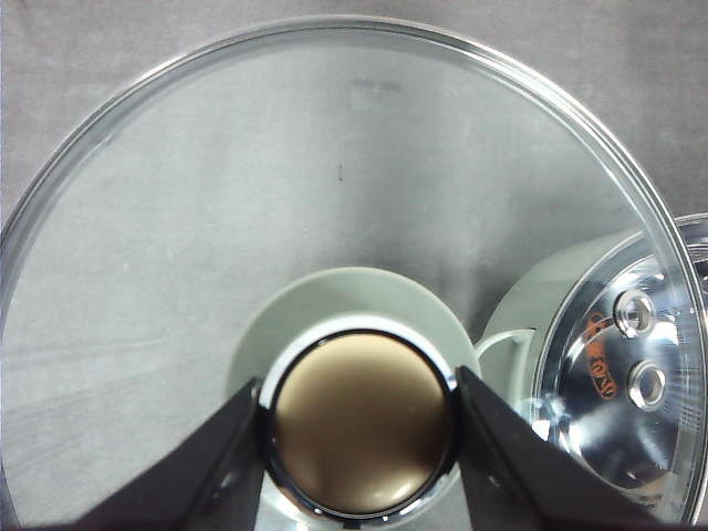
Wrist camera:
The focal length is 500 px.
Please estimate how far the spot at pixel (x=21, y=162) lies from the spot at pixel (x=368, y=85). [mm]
302 mm
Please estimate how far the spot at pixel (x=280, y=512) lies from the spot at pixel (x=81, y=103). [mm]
430 mm
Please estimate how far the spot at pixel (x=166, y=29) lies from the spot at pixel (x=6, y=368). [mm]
314 mm
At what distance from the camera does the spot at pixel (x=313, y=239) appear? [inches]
16.7 in
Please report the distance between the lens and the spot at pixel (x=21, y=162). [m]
0.422 m
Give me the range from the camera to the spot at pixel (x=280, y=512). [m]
0.125 m
